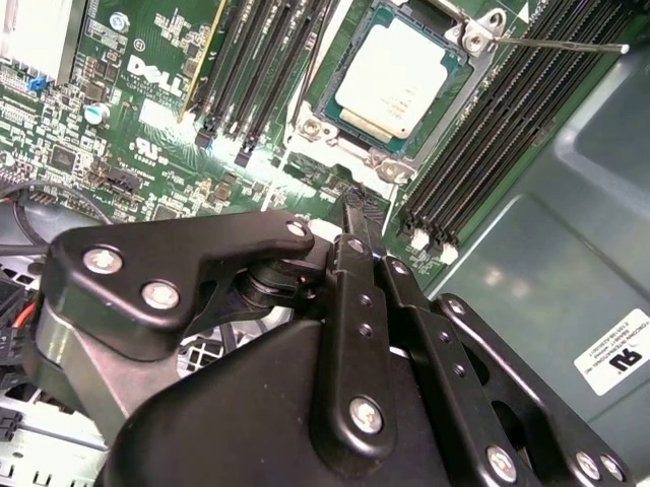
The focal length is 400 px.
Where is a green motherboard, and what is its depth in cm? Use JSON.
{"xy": [153, 122], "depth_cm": 20.2}
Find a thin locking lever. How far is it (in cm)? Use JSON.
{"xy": [559, 46], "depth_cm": 14.2}
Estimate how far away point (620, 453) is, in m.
0.125
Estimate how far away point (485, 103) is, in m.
0.199
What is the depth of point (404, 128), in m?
0.198
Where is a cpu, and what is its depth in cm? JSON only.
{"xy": [388, 88], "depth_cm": 18.8}
